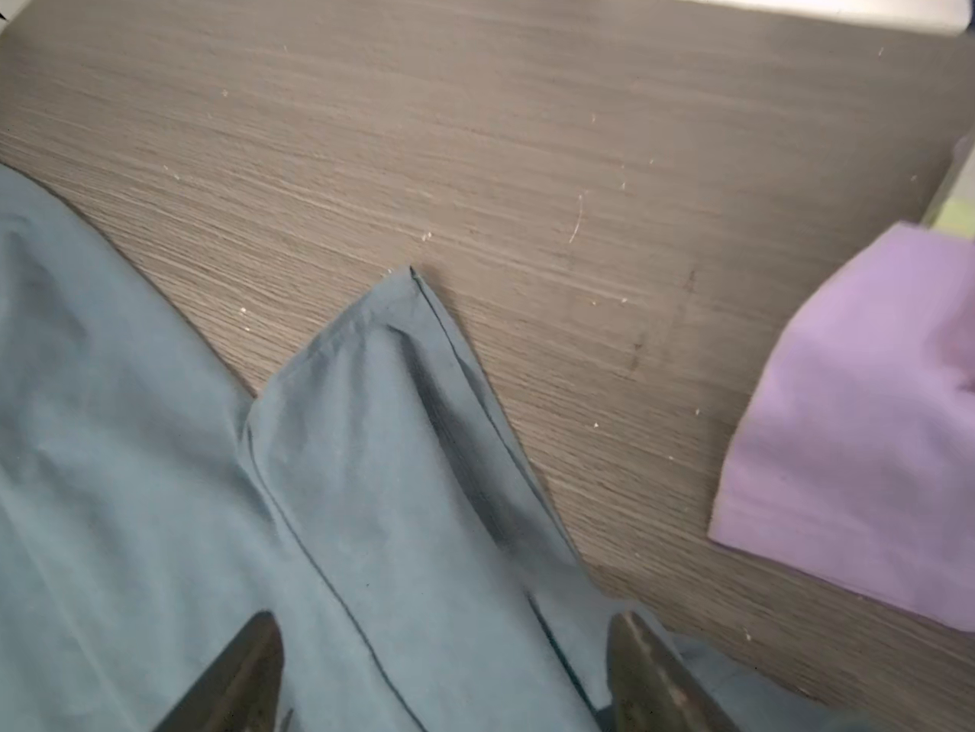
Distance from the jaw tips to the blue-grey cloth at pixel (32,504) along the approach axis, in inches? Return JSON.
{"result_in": 5.0}
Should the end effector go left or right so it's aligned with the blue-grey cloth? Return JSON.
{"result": "left"}
